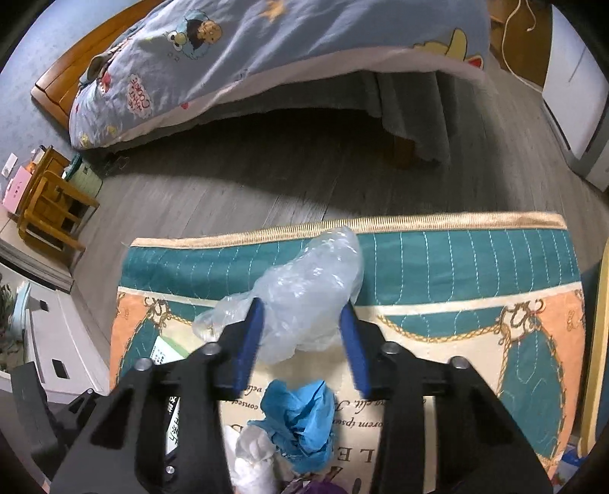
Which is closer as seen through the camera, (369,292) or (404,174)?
(369,292)

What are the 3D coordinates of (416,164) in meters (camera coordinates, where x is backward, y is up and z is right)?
(-0.447, 0.186, 0.253)

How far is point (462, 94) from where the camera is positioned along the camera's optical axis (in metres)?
0.501

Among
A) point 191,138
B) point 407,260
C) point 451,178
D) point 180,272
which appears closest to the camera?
point 407,260

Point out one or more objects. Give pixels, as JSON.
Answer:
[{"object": "clear plastic bag", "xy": [305, 293]}]

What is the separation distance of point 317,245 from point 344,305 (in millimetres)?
36

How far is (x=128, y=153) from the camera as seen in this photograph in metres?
1.005

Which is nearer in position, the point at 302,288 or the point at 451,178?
the point at 302,288

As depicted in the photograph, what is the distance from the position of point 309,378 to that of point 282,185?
452mm

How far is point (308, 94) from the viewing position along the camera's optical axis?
1.138ft

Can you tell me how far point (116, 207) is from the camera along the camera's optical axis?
2.633 feet

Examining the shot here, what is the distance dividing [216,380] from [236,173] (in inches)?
23.69

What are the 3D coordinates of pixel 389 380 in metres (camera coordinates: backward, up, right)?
(-0.064, -0.043, 0.029)

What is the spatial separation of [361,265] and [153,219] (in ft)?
2.437

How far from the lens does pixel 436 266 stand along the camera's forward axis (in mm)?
144

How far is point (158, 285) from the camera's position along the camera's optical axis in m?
0.210

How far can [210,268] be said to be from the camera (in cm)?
19.1

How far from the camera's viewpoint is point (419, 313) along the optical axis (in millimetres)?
138
